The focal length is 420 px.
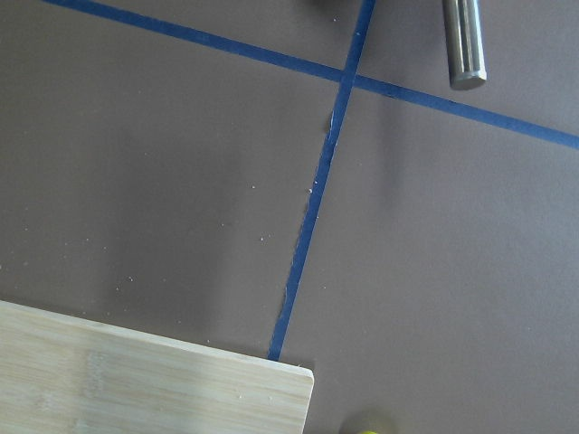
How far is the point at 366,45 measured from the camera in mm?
336

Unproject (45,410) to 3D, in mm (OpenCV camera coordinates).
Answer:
(-193, 154, 328)

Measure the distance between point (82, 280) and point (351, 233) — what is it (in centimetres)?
22.2

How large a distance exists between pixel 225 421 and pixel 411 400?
0.507 ft

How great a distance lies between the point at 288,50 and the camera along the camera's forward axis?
0.334 meters

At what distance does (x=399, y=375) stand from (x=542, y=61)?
28.5 centimetres

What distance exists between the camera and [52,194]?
0.335 metres

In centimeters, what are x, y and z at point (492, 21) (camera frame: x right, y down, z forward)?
(16.4, -15.8, 33.8)

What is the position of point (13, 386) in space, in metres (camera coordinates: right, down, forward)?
(-0.217, 0.134, 0.326)

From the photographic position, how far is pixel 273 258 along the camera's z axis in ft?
1.123

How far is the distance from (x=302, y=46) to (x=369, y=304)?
8.52 inches

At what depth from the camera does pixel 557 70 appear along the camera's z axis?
1.121ft

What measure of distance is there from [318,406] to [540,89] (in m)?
0.320

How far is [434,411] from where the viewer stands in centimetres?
35.3

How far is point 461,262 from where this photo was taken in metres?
0.347

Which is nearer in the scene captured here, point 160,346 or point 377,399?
point 160,346

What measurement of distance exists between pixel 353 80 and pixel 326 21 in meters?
0.051

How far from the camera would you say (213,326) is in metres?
0.344

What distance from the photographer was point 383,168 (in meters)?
0.341
